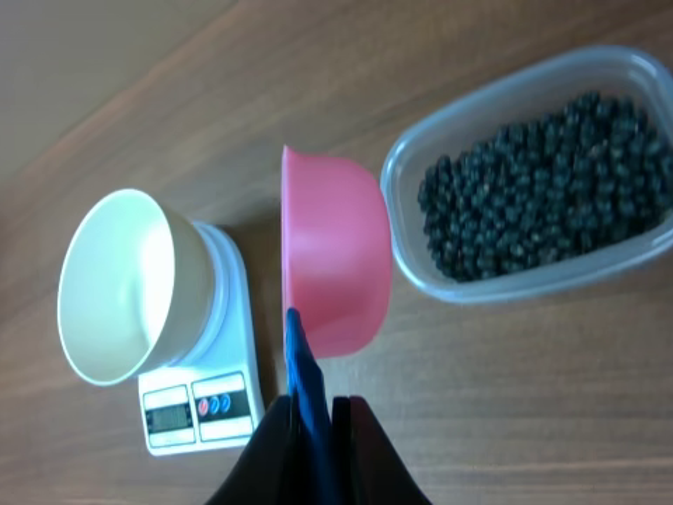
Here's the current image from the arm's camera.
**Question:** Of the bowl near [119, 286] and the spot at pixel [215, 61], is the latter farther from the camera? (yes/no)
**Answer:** Yes.

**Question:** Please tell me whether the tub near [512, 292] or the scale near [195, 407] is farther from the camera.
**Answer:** The scale, it's more distant.

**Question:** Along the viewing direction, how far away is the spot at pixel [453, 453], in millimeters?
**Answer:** 314 millimeters from the camera.

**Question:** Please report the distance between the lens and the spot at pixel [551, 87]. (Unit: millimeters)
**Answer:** Roughly 261 millimeters from the viewpoint.

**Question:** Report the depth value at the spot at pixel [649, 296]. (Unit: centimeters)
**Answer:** 27.2 centimeters, roughly.

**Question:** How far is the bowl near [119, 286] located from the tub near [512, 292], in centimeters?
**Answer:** 37.8 centimeters or so.

